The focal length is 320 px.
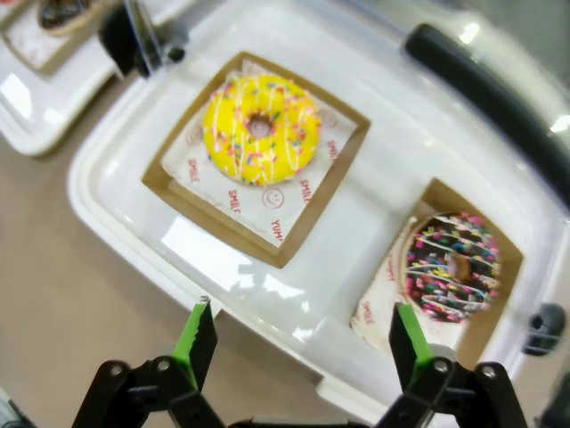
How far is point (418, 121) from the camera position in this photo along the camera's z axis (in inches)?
11.29

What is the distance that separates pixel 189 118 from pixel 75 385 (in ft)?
0.880

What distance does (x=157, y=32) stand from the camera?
0.672 ft

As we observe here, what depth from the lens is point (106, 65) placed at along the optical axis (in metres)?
0.247

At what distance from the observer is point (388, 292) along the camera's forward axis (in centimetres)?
24.0

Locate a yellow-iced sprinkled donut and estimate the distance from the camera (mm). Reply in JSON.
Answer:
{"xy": [260, 127], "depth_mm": 257}

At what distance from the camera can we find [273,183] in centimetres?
26.3

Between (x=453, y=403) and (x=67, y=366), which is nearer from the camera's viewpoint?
(x=453, y=403)

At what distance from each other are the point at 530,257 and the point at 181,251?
1.141 ft

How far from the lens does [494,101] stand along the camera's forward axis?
0.077 meters

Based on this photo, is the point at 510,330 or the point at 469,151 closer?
the point at 510,330

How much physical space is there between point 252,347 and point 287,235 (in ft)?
0.318

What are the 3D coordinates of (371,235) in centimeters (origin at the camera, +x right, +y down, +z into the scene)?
(7.3, 1.2, 26.6)

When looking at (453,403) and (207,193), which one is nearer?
(453,403)

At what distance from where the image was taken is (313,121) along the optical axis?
243 millimetres

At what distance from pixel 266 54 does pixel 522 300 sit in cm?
35.2

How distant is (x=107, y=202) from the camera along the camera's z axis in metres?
0.242

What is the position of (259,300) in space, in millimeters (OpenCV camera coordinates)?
(-21, 63, 251)
